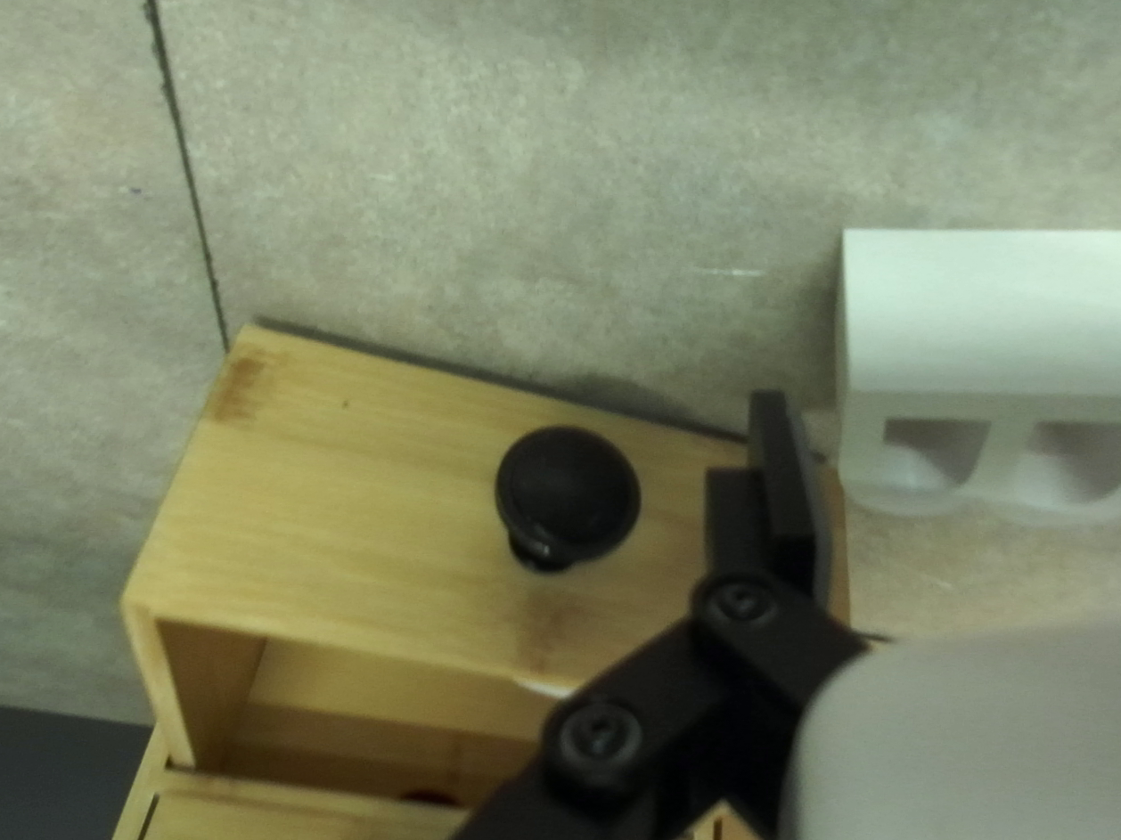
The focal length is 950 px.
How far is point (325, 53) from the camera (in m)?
0.167
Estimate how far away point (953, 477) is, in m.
0.192
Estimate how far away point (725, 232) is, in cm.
19.5
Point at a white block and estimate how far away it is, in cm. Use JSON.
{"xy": [1026, 378], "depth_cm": 17.0}
